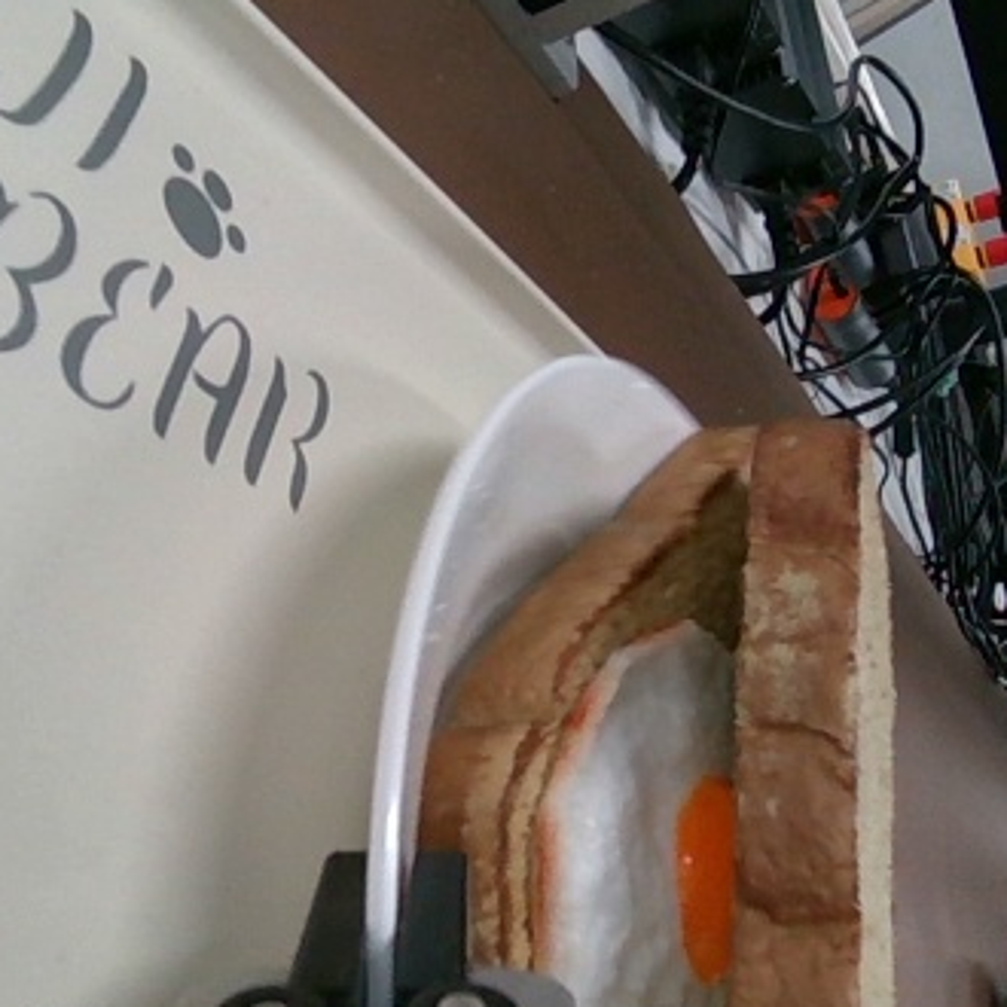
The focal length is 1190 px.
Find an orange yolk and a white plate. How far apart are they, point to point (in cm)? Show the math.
Orange yolk: pixel (706, 828), depth ≈ 20.4 cm
White plate: pixel (569, 443), depth ≈ 22.6 cm
Difference in the image plane ≈ 7.1 cm
Depth difference = 22.6 − 20.4 = 2.2 cm
Distance = √(difference in the image plane² + depth difference²) = √(7.1² + 2.2²) = 7.4 cm
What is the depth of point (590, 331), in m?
0.363
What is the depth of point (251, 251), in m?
0.215
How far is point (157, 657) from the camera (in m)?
0.170
